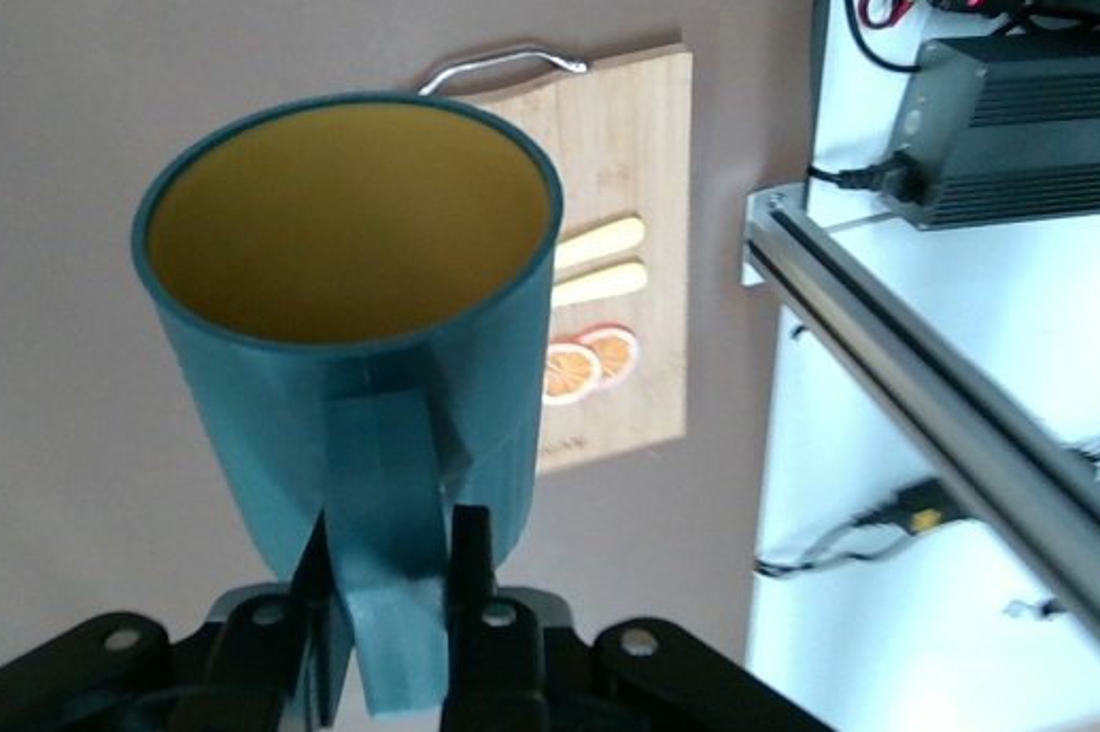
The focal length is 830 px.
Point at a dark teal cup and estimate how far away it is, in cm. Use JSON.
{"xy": [342, 253], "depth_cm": 19.9}
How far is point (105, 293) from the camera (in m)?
0.510
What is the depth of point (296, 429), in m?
0.137
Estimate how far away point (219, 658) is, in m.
0.106
